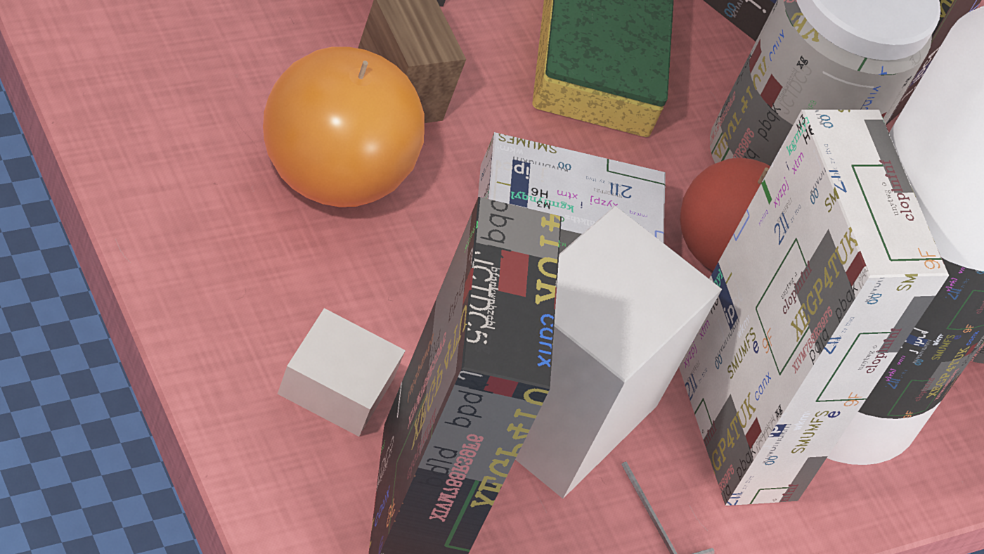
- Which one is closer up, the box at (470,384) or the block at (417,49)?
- the box
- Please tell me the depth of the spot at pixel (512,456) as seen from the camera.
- 98.5cm
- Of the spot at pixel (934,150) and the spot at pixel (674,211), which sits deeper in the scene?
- the spot at pixel (674,211)
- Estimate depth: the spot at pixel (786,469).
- 113.5cm
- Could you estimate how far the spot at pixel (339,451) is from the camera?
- 111.1cm
